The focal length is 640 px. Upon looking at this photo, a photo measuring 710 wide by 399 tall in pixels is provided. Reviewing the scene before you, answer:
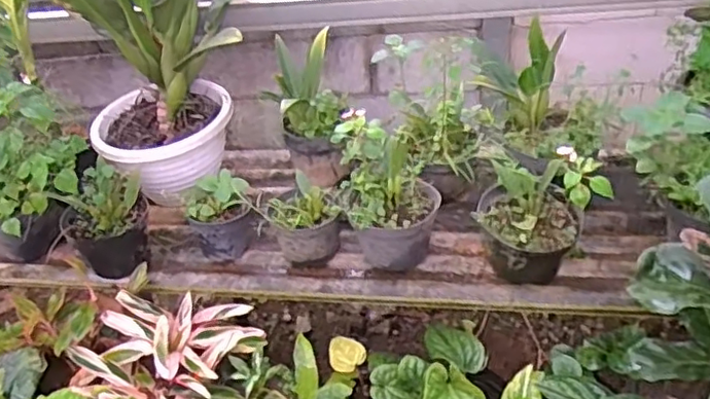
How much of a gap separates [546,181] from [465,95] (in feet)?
1.074

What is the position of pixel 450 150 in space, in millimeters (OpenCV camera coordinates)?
(193, -104, 1371)

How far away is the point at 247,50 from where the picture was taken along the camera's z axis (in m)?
1.983

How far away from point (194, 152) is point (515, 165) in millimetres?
675

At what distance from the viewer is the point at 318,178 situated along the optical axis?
4.922ft

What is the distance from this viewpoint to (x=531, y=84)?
4.396 feet

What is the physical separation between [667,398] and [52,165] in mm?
1187

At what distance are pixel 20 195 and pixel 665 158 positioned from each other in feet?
4.114

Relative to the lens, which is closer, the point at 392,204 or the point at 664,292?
the point at 664,292

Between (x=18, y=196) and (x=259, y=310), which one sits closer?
(x=18, y=196)

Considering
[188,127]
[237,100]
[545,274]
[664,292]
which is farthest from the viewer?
[237,100]

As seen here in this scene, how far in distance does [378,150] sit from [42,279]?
2.649 ft

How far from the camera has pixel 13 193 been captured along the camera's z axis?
1282 millimetres

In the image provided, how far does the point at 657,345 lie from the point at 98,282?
1035 mm

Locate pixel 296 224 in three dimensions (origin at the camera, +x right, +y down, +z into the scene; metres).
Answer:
(-0.115, 0.047, 1.248)

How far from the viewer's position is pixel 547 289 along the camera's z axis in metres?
1.258

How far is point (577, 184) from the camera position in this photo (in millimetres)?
1155

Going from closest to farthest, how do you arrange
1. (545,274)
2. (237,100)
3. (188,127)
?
1. (545,274)
2. (188,127)
3. (237,100)

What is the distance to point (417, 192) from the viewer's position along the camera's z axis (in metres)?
1.295

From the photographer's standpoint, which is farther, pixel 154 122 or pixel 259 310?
pixel 259 310

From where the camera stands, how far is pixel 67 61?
1.891 meters

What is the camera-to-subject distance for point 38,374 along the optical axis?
120.5cm

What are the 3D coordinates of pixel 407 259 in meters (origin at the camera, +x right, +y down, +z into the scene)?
(0.097, 0.113, 1.269)
